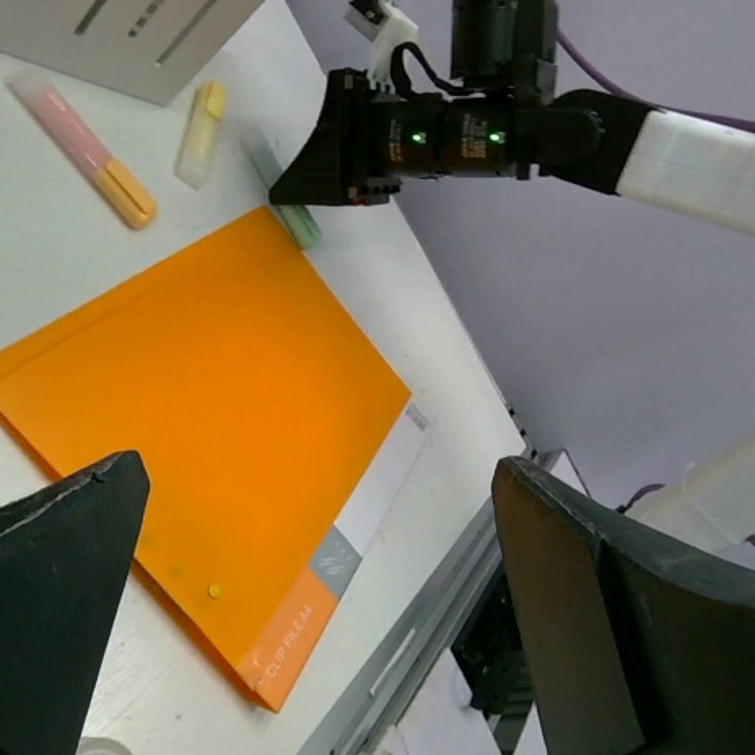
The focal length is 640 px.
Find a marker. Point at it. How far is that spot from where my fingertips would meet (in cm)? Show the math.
Where the fingertips would meet: at (316, 468), depth: about 14.9 cm
Marker: at (132, 202), depth: about 42.4 cm
Forward = object depth - fingertip depth = 42.4 - 14.9 = 27.5 cm
Right of the fingertips: about -13.2 cm
Down from the fingertips: about -14.6 cm
Distance = sqrt(forward^2 + right^2 + down^2) = sqrt(27.5^2 + (-13.2)^2 + (-14.6)^2) = 33.8 cm
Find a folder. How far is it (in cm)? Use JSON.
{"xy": [223, 365], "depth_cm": 44.3}
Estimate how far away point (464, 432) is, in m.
0.665
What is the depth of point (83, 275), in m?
0.391
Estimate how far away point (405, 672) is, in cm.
47.8
